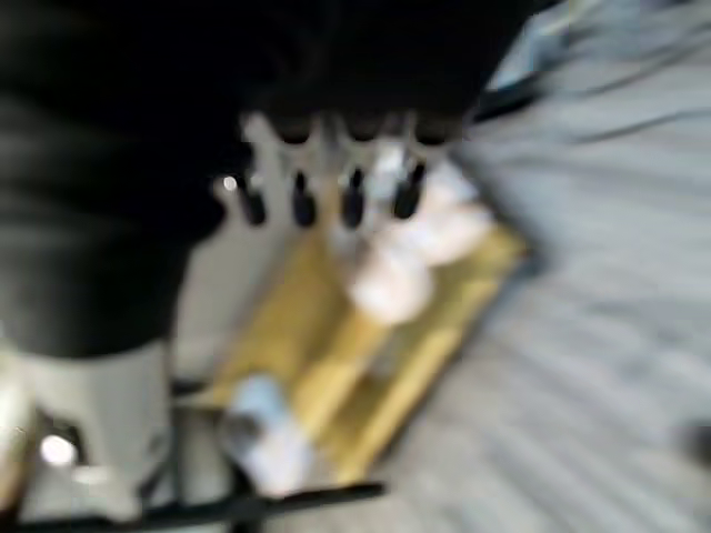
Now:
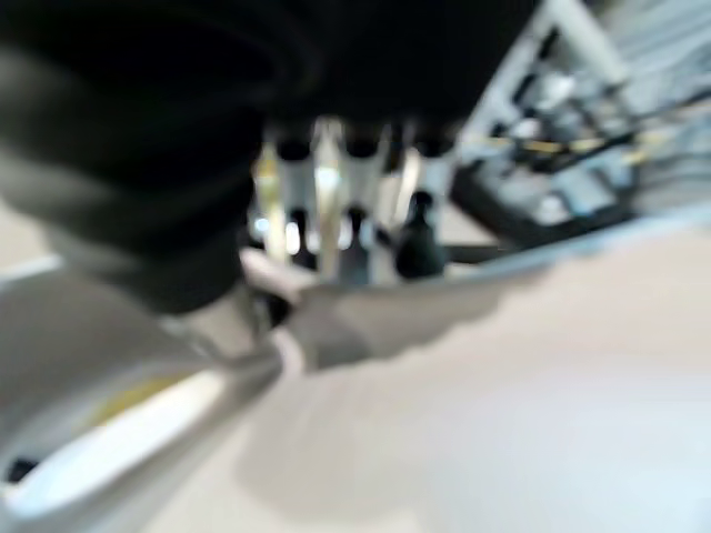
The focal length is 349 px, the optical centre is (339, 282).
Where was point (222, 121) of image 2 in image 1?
on the gripper
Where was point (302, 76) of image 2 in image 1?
on the gripper
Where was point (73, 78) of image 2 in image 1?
on the gripper
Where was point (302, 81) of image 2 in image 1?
on the gripper
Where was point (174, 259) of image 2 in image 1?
on the gripper
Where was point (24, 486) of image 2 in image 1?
out of view
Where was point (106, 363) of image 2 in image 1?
out of view
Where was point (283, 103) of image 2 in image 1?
on the gripper
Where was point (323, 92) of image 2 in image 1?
on the gripper
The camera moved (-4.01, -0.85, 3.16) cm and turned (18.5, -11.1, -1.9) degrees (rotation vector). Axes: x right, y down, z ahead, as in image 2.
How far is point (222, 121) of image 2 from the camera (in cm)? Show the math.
In image 1: it moves with the camera, so can't triangulate
Depth by eye ~ 5.8 cm
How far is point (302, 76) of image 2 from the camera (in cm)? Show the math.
In image 1: it moves with the camera, so can't triangulate
Depth by eye ~ 6.7 cm
